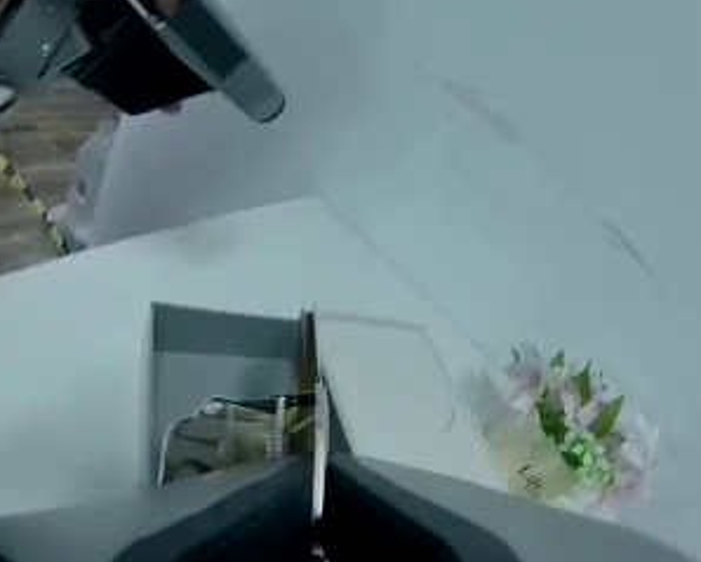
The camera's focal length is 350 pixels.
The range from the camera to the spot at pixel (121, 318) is 248 millimeters.
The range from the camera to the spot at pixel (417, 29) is 488 millimeters.
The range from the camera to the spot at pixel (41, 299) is 212 millimeters.
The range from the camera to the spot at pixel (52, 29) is 116 millimeters.
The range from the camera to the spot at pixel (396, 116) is 545 millimeters.
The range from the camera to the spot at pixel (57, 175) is 1187 millimeters.
